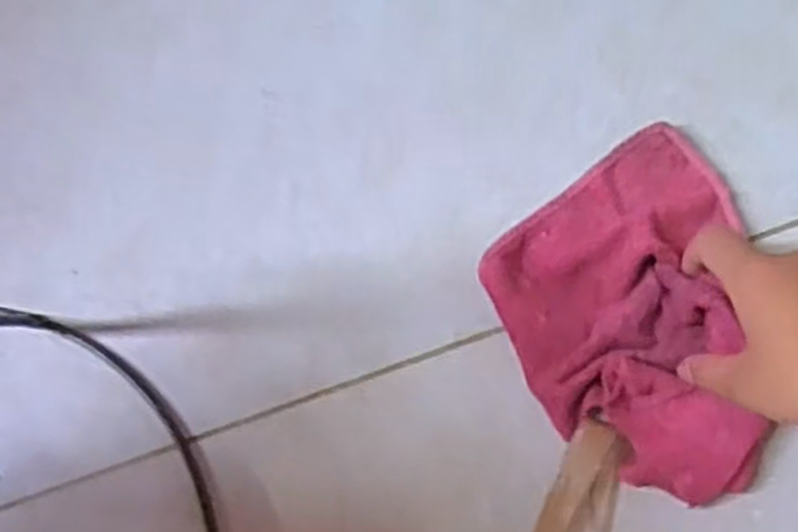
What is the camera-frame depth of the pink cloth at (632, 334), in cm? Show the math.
Edges: (581, 177), (729, 496)
Real span parallel to the image plane ≈ 17.1 cm
Span in the image = √((729 - 581)² + (496 - 177)²) = 352 px
Focal length ≈ 970 px
Depth = focal length · real span / span in the image = 970 · 17.1 / 352 = 47.1 cm
